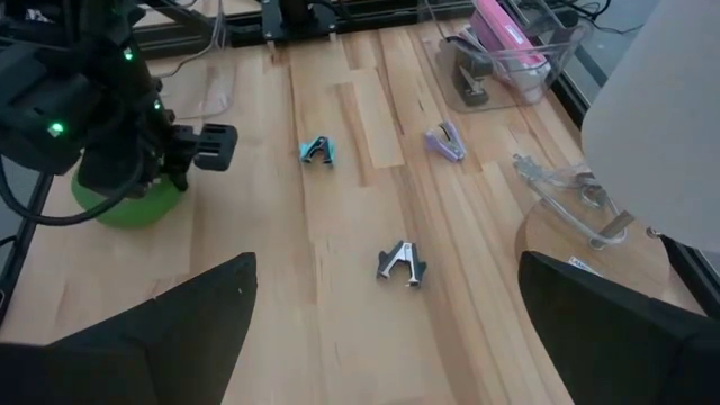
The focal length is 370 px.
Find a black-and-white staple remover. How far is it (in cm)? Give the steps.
Location: (403, 253)
Edge pixels: (379, 255), (425, 268)
Apparent span = √((425 - 379)² + (268 - 255)²) = 48 px
Physical span ≈ 5.0 cm
Distance = focal length · physical span / apparent span = 370 · 5.0 / 48 = 38.5 cm
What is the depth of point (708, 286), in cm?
36.6
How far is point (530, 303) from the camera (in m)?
0.100
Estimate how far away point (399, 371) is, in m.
0.348
